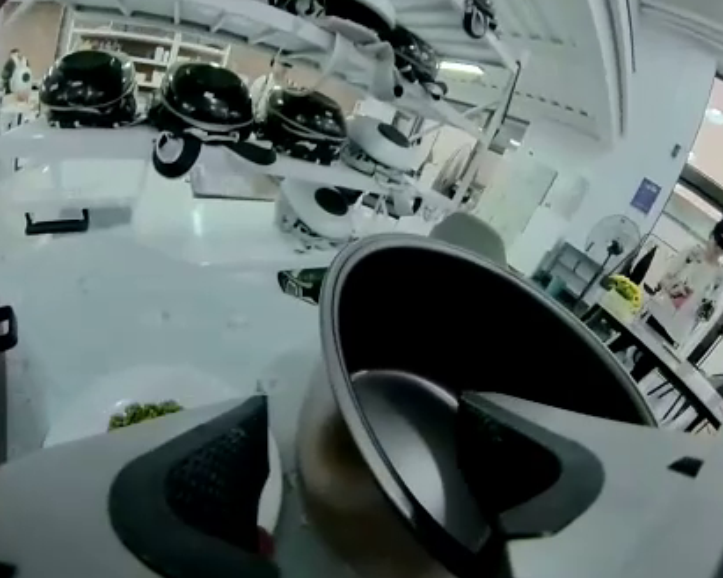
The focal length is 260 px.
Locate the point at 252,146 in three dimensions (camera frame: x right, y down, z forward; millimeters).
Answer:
(-307, -397, 655)

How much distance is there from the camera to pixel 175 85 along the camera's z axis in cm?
58.5

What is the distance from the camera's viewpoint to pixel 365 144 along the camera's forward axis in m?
1.067

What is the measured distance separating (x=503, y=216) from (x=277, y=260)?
4.076 meters

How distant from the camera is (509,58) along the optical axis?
3.218ft

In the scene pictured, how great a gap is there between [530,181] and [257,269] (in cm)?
430.7

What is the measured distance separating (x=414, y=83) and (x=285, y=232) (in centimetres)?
86.7

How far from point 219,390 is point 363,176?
3.461 feet

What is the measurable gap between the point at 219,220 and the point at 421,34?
5.085 ft

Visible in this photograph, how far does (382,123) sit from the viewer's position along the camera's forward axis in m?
1.098

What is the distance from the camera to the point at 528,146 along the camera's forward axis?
3.698 m

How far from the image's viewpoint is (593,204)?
311.9 centimetres

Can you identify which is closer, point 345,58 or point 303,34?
point 303,34

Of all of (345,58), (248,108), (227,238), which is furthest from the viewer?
(227,238)

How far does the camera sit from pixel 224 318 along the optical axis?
247 millimetres

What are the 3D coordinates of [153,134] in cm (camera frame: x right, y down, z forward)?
(-63.0, -45.9, 60.6)

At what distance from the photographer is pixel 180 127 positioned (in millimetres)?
611

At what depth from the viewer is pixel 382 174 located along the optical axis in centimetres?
109.4

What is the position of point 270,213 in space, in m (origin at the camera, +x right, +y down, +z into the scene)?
(-0.505, -0.414, 1.385)

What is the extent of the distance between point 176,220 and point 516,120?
5.487 m

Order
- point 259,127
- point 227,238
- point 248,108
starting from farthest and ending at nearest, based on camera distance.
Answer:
point 227,238 > point 259,127 > point 248,108

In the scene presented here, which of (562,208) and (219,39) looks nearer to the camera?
(219,39)

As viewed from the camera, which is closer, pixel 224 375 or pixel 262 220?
pixel 224 375
